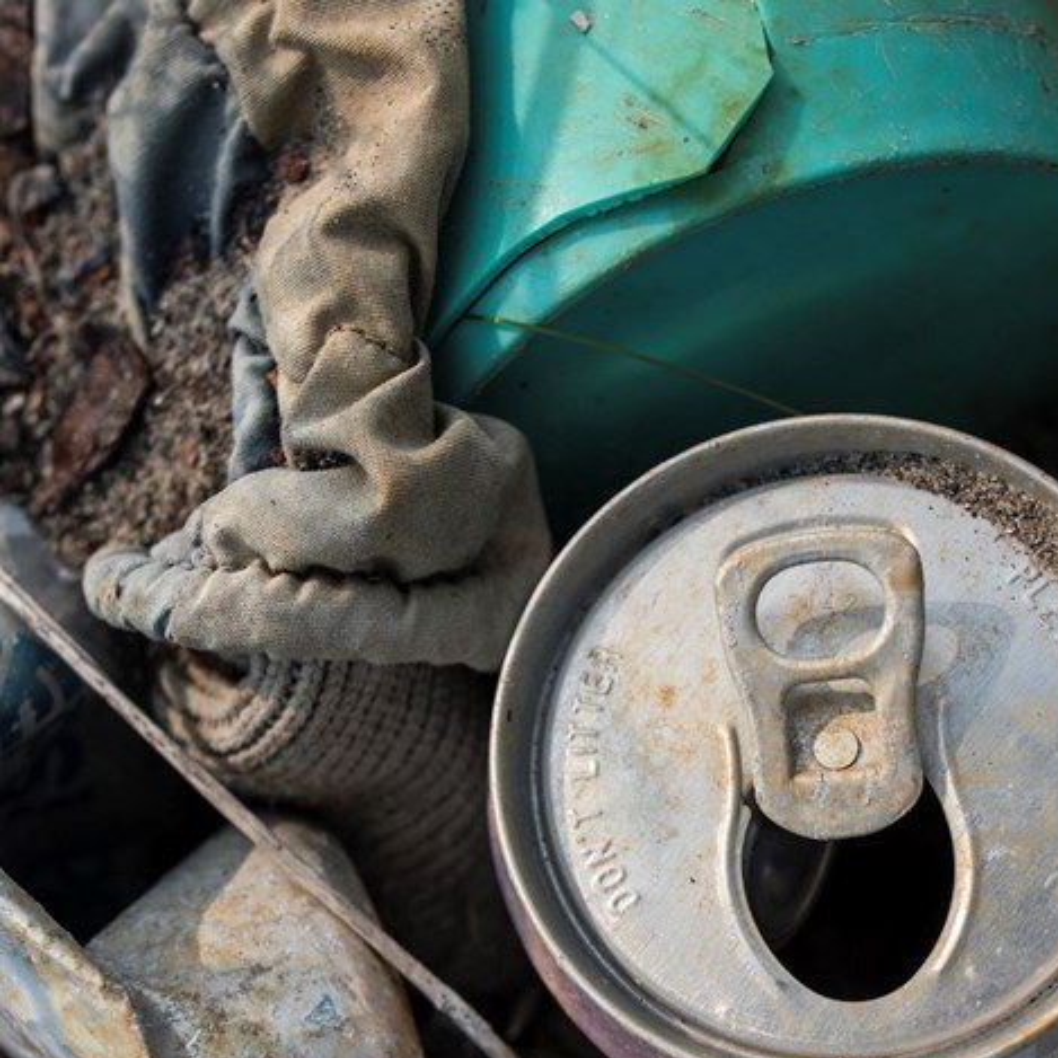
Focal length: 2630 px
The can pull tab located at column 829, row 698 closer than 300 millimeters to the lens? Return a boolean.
true
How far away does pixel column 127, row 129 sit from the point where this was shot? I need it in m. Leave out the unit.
0.232
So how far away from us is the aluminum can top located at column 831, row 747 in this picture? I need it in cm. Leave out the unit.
20.6
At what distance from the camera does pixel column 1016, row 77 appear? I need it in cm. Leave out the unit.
22.3
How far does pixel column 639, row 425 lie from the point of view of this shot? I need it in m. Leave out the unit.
0.235
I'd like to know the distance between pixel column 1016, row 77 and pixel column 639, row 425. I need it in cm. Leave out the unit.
4.5
